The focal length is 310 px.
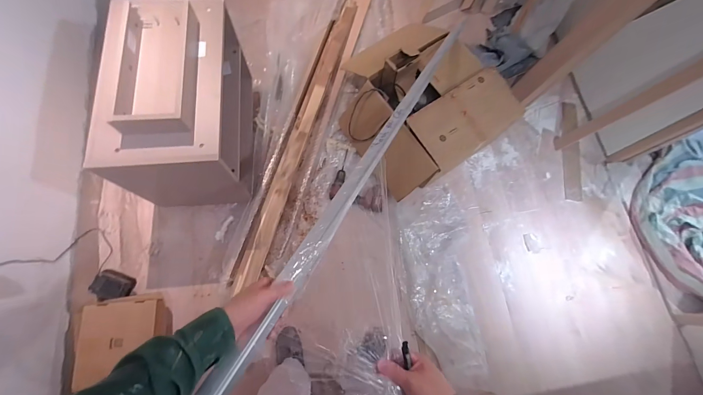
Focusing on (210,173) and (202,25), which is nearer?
(202,25)

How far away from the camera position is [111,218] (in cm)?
128.6

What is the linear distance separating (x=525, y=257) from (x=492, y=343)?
0.392m

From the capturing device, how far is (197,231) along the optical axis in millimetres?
1308

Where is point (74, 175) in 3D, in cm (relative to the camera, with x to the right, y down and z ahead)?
(-112.3, -8.8, 126.7)

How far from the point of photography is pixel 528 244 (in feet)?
4.458

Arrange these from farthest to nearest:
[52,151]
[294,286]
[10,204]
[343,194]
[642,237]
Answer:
[642,237] → [52,151] → [10,204] → [343,194] → [294,286]

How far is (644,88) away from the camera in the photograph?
4.061 ft

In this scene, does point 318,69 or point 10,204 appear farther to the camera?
point 318,69

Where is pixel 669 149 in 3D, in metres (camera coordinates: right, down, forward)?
(1.387, -0.211, 1.365)

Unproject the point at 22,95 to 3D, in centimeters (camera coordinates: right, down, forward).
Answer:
(-118.3, -36.7, 112.6)

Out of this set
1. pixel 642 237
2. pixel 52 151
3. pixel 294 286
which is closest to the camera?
pixel 294 286

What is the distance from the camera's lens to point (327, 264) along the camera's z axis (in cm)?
130.7

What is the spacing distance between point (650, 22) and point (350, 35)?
3.980 ft

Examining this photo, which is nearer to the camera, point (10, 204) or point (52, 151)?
point (10, 204)

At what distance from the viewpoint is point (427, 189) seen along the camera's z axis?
1.398 meters

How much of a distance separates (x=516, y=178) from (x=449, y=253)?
1.612 feet

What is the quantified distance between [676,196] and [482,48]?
104.3 centimetres

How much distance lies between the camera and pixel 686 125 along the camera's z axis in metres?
1.181

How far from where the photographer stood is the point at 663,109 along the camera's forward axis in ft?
3.878

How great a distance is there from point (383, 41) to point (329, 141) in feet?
1.708

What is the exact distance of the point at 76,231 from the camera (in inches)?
49.03

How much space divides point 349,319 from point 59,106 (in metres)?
1.455
